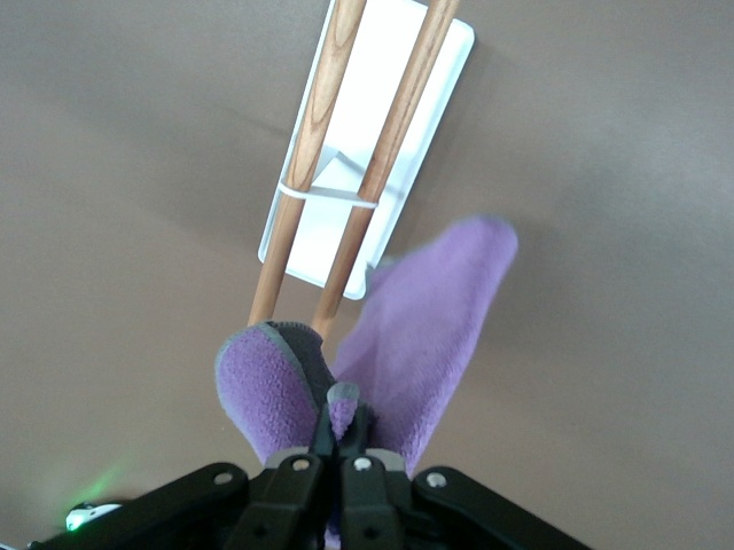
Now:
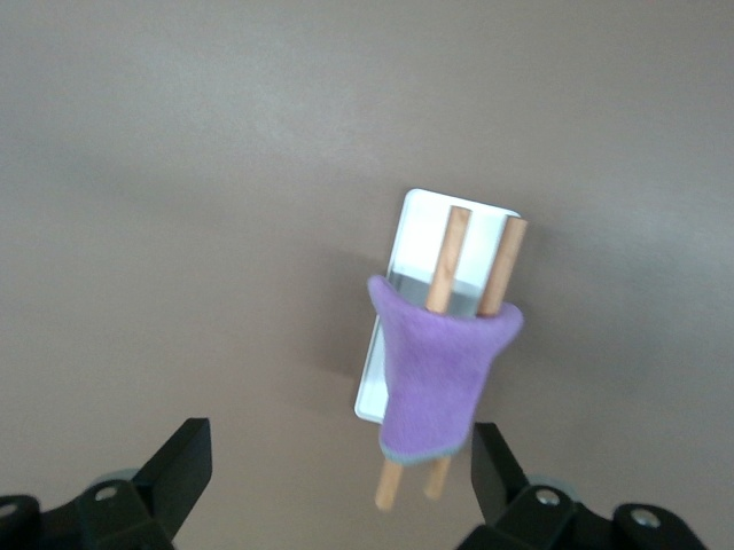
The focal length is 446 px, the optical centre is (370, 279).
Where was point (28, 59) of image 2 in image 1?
out of view
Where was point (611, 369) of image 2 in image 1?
[548, 246]
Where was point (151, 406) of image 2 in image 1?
[35, 220]
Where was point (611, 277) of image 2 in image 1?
[570, 134]
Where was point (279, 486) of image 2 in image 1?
[176, 327]
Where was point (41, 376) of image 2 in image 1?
out of view
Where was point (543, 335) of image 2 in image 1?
[478, 194]
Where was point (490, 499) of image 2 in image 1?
on the gripper
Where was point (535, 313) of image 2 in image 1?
[473, 166]
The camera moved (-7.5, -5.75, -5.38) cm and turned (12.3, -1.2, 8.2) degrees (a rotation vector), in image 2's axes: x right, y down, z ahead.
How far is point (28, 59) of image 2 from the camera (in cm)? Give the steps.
In image 1: out of view, so can't triangulate
Estimated depth ≈ 40.7 cm
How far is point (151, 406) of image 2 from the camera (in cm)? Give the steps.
In image 1: (35, 220)
Lens distortion: small
With the camera's turn undone = (35, 220) rotated by (-12.3, 1.2, -8.2) degrees = (49, 363)
Shift in x = 49 − 151 = -102 px
Pixels from centre = 49 − 370 = -321 px
Depth = (focal length × move right − pixels from centre × move ahead) ÷ shift = (446 × (-7.5) − (-321) × (-5.38)) ÷ (-102) = (-3345 − 1726.98) ÷ (-102) = -5071.98 ÷ (-102) = 49.7 cm
